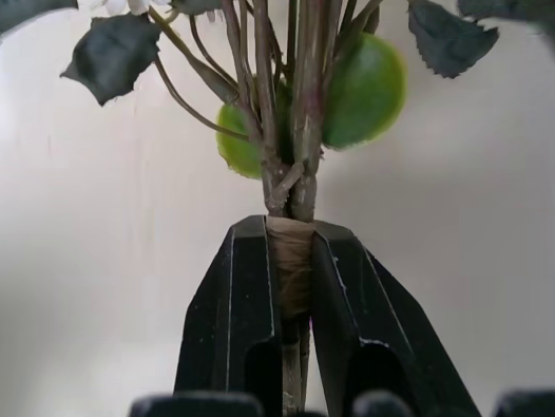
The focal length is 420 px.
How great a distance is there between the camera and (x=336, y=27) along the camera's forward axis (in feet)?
0.28

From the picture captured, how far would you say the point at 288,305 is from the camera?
0.281 feet

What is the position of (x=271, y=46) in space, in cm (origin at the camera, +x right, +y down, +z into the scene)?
(-0.1, -3.6, 9.2)

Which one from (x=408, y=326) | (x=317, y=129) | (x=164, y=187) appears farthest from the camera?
(x=164, y=187)

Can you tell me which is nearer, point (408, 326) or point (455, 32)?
point (408, 326)

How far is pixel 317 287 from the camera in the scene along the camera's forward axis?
0.270ft

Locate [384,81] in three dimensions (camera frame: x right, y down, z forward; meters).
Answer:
(0.025, -0.030, 0.098)

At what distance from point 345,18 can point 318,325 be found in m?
0.07

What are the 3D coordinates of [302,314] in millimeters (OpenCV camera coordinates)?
(5, 22, 87)

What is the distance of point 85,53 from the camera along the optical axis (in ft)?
0.29

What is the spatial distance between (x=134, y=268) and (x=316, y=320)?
95 millimetres

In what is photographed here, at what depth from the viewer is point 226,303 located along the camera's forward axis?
6.6cm

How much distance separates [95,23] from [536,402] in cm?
10.4

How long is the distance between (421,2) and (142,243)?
12.1cm

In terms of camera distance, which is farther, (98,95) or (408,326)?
(98,95)

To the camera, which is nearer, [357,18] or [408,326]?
[408,326]

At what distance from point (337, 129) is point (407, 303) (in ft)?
0.15

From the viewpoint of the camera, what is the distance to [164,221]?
0.511 feet

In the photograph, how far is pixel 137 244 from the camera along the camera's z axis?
0.514ft

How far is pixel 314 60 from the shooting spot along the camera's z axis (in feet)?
0.28

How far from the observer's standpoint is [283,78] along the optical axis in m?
0.10

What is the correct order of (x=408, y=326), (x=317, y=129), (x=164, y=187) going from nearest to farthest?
(x=408, y=326), (x=317, y=129), (x=164, y=187)

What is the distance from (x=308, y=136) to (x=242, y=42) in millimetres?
27
